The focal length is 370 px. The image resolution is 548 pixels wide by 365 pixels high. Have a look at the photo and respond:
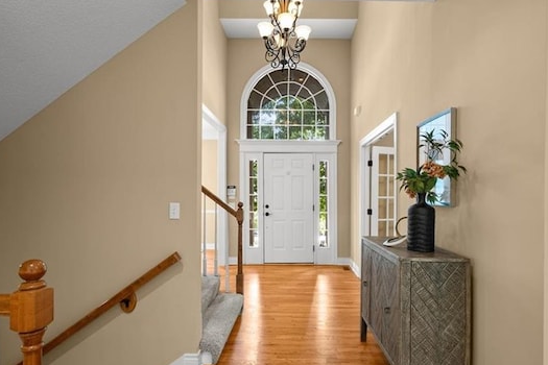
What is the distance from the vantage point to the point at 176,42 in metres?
2.56

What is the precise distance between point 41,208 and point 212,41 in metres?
3.36

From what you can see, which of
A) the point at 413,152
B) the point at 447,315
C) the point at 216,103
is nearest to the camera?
the point at 447,315

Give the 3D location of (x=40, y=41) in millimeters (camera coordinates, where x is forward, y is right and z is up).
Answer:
(2186, -1320, 797)

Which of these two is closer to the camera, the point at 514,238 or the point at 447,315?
the point at 514,238

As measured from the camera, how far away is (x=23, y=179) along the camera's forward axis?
264 cm

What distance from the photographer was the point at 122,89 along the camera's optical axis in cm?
259

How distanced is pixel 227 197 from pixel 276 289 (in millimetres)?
1948

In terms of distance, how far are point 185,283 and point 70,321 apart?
853 millimetres

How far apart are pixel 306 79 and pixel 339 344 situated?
14.8 feet

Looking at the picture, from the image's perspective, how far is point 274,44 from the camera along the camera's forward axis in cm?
470

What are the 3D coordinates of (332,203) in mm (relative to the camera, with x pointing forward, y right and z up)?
(6122, 988, -364)

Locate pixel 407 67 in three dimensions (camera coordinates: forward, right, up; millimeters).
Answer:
(3164, 1156, 992)

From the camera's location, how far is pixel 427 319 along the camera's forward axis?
6.33ft

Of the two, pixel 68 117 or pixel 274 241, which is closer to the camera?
pixel 68 117

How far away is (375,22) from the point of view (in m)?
4.48

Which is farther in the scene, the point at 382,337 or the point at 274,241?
the point at 274,241

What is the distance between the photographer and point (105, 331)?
2541 millimetres

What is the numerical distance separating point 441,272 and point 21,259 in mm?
2772

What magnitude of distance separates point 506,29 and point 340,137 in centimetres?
440

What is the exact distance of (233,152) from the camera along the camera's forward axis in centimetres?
615

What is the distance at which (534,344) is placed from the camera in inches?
58.2

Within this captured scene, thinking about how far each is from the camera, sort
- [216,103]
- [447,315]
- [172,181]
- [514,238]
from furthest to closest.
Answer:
[216,103], [172,181], [447,315], [514,238]
